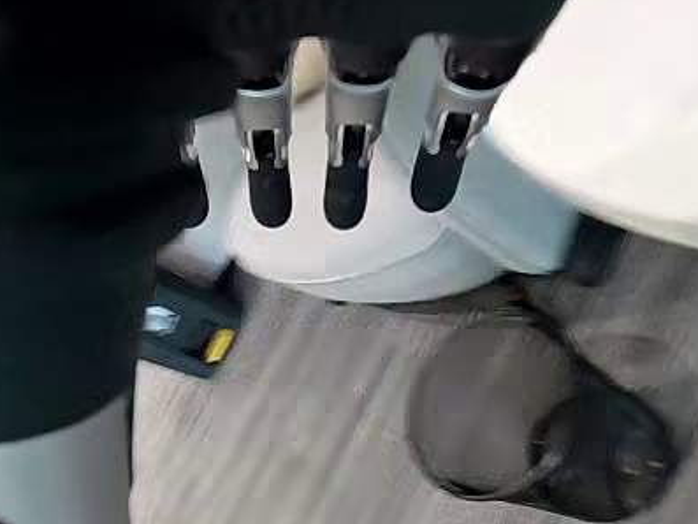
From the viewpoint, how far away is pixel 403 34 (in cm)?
7.3

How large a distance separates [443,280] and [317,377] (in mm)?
584

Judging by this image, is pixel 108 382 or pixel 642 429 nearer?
pixel 108 382

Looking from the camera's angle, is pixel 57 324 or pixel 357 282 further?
pixel 357 282

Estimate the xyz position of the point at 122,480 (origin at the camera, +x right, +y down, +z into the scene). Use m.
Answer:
(-0.029, 0.028, 0.065)

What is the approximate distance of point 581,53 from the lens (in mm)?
321

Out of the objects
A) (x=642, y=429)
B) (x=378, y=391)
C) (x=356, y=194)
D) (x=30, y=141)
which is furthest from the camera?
(x=378, y=391)

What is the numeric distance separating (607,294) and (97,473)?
88.9 cm

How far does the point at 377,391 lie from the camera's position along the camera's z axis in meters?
1.076

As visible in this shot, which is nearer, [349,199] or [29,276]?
[29,276]

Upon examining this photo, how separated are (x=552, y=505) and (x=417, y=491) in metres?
0.218

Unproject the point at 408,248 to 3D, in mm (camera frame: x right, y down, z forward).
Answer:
(69, -14, 690)

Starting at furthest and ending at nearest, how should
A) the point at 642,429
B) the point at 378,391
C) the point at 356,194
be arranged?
1. the point at 378,391
2. the point at 642,429
3. the point at 356,194

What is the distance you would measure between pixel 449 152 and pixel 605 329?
76.3 cm

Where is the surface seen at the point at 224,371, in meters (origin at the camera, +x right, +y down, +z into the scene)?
(-0.363, 0.322, 1.570)

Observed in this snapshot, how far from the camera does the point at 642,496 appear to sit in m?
0.694

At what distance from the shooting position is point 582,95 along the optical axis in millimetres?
307

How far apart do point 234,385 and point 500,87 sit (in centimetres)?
145.0

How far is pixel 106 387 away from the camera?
0.056m

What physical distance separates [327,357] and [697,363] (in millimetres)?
685

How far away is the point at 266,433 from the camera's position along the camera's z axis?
1264mm

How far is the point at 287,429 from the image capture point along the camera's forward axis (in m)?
1.214

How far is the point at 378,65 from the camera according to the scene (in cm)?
11.5
